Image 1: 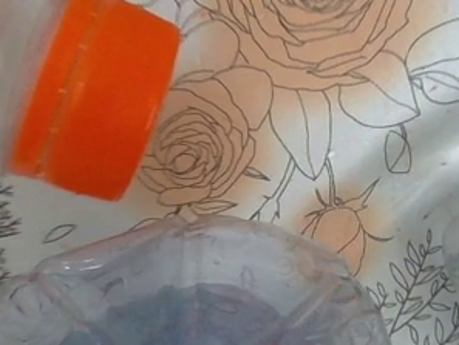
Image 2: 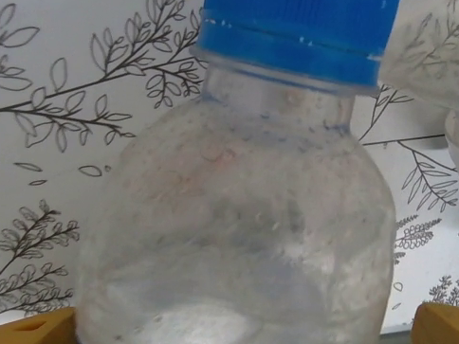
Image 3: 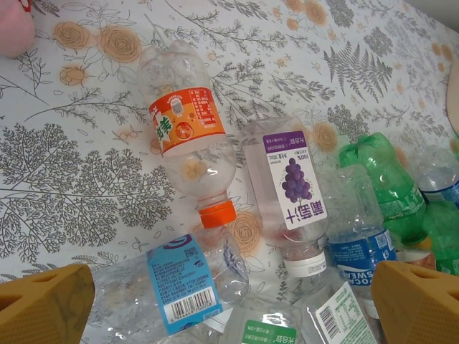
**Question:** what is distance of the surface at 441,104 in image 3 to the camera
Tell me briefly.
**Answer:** Maybe 518 mm.

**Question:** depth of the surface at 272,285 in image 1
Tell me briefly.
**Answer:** Depth: 84 mm.

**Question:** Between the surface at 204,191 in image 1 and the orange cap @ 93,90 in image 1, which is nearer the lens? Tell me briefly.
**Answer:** That would be the orange cap @ 93,90 in image 1.

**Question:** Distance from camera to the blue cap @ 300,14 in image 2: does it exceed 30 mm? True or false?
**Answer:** true

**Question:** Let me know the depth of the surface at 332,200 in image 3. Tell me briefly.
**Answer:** 298 mm.

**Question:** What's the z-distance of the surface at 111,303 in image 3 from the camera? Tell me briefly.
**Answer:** Roughly 181 mm from the viewpoint.

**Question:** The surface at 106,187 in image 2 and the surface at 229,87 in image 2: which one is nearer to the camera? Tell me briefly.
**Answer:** The surface at 229,87 in image 2, by the look of it.

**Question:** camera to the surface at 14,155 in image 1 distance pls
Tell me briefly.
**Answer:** 85 mm, roughly.

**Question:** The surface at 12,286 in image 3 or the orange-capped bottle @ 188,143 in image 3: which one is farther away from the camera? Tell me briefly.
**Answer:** The farther one is the orange-capped bottle @ 188,143 in image 3.

